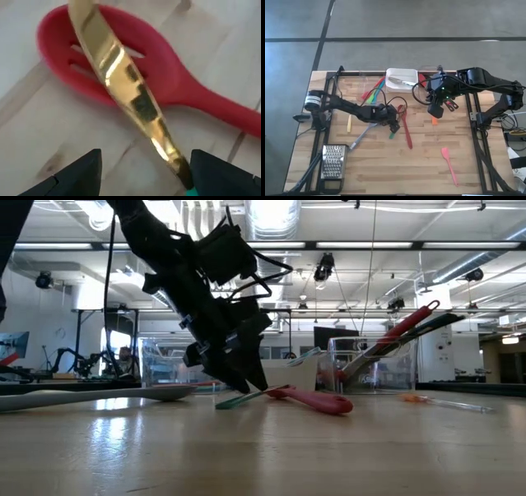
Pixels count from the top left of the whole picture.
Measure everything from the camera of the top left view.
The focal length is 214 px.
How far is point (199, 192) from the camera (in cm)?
9.6
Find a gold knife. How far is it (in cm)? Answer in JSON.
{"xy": [126, 78], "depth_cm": 11.0}
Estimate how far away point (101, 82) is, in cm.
11.4
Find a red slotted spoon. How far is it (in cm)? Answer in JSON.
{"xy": [212, 105], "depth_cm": 12.1}
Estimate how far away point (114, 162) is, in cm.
11.8
